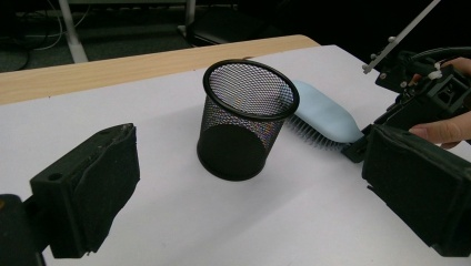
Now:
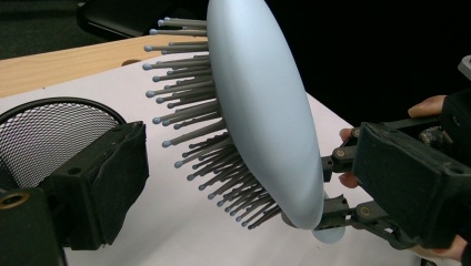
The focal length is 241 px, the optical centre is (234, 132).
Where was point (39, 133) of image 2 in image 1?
[222, 85]
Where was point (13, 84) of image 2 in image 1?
[170, 68]
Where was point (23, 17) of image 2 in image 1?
[139, 37]
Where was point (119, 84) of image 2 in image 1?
hidden
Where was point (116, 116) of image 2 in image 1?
[280, 76]
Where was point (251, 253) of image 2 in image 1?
[375, 220]
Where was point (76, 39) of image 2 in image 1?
hidden
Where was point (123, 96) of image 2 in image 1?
hidden
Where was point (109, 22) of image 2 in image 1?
[211, 36]
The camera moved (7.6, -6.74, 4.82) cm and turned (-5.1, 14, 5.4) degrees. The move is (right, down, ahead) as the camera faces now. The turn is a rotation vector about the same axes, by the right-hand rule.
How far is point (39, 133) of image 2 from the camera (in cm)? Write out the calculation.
In image 1: (222, 85)
Lens distortion: small
Corrected for the turn = (222, 85) rotated by (5.1, -14, -5.4) degrees = (154, 64)
Shift in x = 154 - 39 = 115 px
Pixels from centre = 154 - 234 = -80 px
Depth = (focal length * move right - pixels from centre * move ahead) / shift = (241 * 7.6 - (-80) * 4.82) / 115 = (1831.6 - (-385.6)) / 115 = 2217.2 / 115 = 19.3 cm
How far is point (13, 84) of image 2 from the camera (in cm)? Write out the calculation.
In image 1: (170, 68)
Lens distortion: small
Corrected for the turn = (170, 68) rotated by (5.1, -14, -5.4) degrees = (90, 46)
Shift in x = 90 - 13 = 77 px
Pixels from centre = 90 - 234 = -144 px
Depth = (focal length * move right - pixels from centre * move ahead) / shift = (241 * 7.6 - (-144) * 4.82) / 77 = (1831.6 - (-694.08)) / 77 = 2525.68 / 77 = 32.8 cm
